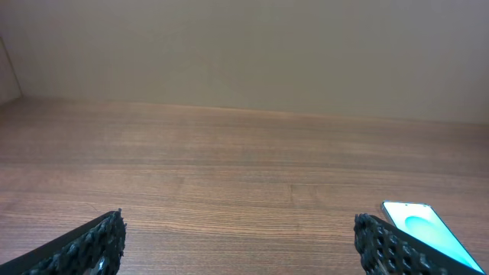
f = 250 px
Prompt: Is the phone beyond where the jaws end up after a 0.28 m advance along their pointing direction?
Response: No

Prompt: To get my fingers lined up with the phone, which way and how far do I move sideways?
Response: Right by 0.229 m

